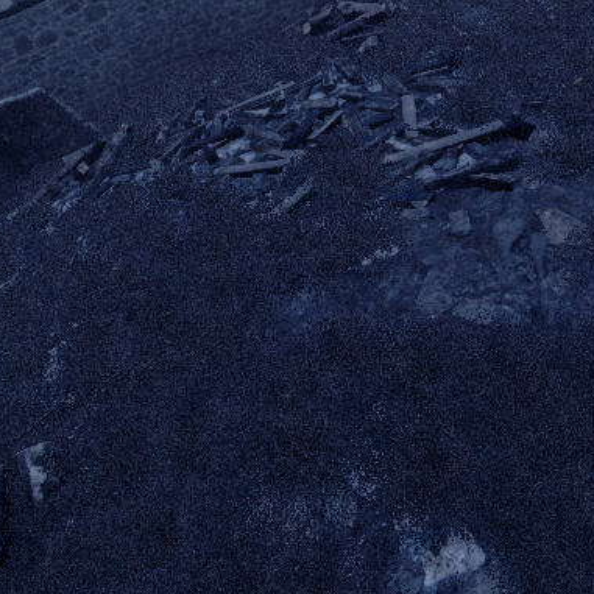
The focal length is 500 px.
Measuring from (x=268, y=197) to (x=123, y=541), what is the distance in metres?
4.44

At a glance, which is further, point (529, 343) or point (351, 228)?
point (351, 228)

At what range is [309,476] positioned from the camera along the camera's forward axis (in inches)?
159

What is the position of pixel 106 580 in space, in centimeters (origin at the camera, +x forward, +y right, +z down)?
(391, -140, 207)

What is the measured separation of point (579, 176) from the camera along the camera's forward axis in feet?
16.3

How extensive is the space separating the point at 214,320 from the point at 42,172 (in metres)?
6.84

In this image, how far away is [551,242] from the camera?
4.77 meters

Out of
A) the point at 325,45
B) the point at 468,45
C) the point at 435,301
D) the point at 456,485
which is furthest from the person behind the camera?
the point at 325,45

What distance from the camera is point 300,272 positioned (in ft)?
17.4

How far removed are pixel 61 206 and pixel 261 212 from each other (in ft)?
15.0

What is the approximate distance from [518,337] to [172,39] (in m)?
11.0

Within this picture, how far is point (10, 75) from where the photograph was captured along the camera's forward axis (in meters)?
11.3

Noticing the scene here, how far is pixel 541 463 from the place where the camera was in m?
3.32

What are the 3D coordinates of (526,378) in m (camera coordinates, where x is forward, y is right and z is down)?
(3.84, 1.77, 0.61)

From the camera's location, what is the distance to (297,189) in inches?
264

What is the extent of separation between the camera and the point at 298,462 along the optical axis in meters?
4.06

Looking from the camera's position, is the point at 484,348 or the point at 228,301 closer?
the point at 484,348

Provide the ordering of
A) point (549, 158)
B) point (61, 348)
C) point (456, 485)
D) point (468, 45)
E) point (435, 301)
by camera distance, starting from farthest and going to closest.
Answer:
point (468, 45) > point (61, 348) > point (549, 158) > point (435, 301) > point (456, 485)

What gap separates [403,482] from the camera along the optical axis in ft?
12.0

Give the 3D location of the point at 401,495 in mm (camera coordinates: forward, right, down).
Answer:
(3583, 738, 1369)

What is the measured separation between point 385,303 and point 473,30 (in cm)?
580

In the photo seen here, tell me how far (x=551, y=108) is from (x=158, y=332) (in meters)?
5.47

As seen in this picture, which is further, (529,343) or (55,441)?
(55,441)
